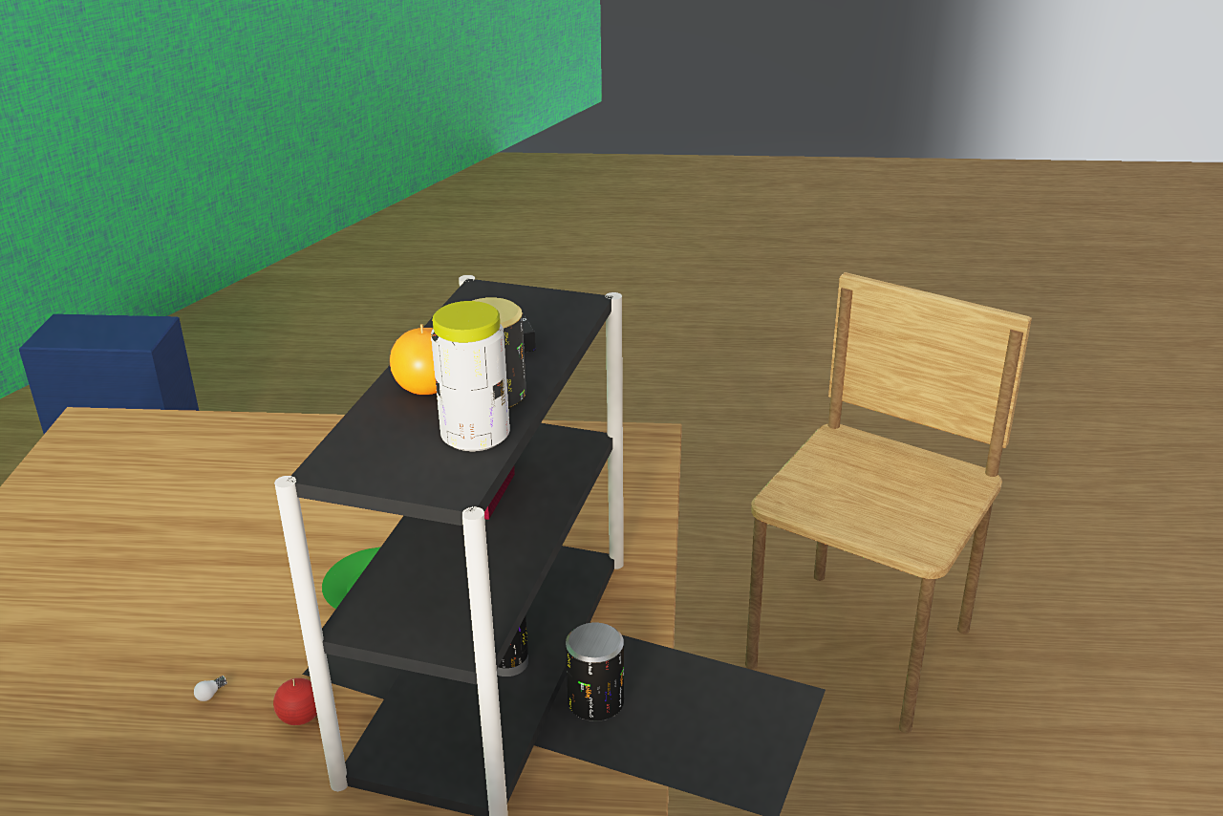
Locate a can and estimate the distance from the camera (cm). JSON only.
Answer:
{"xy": [595, 671], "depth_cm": 156.8}

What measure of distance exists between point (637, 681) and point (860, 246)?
11.634 ft

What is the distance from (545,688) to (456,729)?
131 millimetres

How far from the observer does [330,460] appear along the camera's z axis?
1.331 meters

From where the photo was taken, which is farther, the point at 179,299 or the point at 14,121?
the point at 179,299

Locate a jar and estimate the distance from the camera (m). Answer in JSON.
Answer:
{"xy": [470, 375], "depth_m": 1.287}

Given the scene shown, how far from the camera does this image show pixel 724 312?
14.672 feet

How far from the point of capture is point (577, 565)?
6.121 ft

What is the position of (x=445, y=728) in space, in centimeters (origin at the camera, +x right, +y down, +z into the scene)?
(-21.1, 40.7, 158.7)

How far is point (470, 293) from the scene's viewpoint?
1.669 meters

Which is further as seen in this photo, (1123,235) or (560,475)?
(1123,235)

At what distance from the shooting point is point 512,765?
153.3cm

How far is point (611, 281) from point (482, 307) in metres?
3.418

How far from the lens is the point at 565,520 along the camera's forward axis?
1599mm

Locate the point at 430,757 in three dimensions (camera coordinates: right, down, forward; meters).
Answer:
(-0.224, 0.432, 1.547)

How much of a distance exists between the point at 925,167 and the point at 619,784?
4653 mm

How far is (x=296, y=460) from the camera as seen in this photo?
2147 millimetres

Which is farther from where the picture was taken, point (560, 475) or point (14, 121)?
point (14, 121)

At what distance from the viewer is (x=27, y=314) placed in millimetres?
4011
